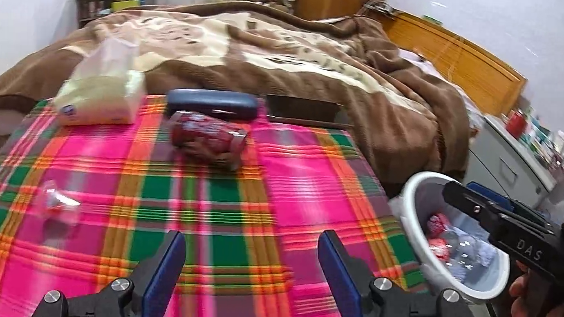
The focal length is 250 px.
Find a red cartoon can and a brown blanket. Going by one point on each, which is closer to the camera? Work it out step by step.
Red cartoon can: pixel (214, 141), depth ≈ 26.8 cm
Brown blanket: pixel (410, 119), depth ≈ 68.8 cm
Compare the depths: 26.8 < 68.8
Closer to the camera: red cartoon can
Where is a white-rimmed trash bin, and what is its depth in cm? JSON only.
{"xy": [421, 196], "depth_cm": 36.4}
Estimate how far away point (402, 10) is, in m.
1.388
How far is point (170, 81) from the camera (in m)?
0.517
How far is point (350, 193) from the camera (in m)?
0.298
